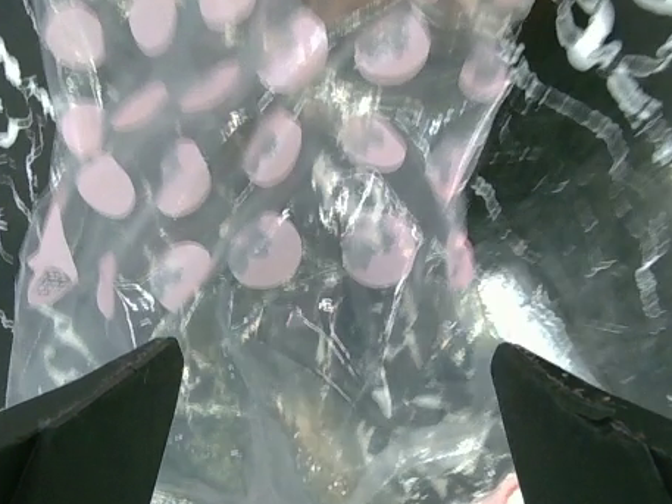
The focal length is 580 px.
the surface at [656, 319] distance to camera: 243 mm.
distance camera to the surface at [272, 481]: 258 mm.
the surface at [656, 90] camera range: 255 mm.
deeper object, the surface at [16, 274] vs the surface at [571, 155]: The surface at [16, 274].
real distance the surface at [16, 274] to the surface at [272, 481]: 170 mm.
the surface at [660, 96] depth estimate: 254 mm.
